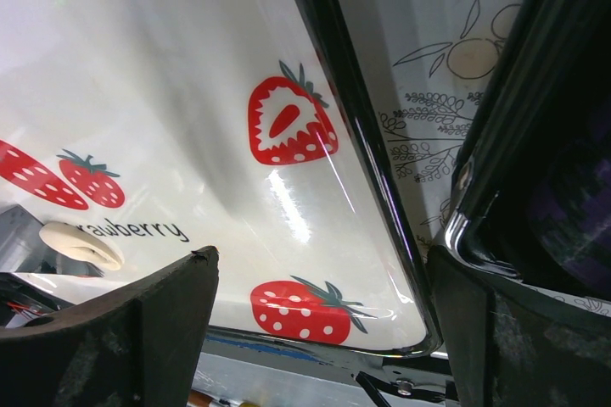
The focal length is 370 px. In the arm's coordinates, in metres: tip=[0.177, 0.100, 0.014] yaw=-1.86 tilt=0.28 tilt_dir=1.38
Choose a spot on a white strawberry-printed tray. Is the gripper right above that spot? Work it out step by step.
White strawberry-printed tray: pixel (152, 122)
Where the gripper would land: (329, 230)
Gap right in the image: about -0.068 m
Gap up in the image: about 0.045 m
Image right, in the arm's axes = (cos(yaw), sin(yaw)) = (cos(-1.86), sin(-1.86)) = (-0.285, -0.958)
Image up, in the arm's axes = (-sin(yaw), cos(yaw)) = (0.958, -0.285)
Move = gap right * image right + gap up * image up = -0.068 * (-0.285, -0.958) + 0.045 * (0.958, -0.285) = (0.062, 0.052) m
Target = tip + move = (0.177, 0.100) + (0.062, 0.052) = (0.239, 0.152) m
Distance to move = sqrt(0.062^2 + 0.052^2) = 0.081 m
Lined up (within 0.02 m)? 0.081 >= 0.02, so no
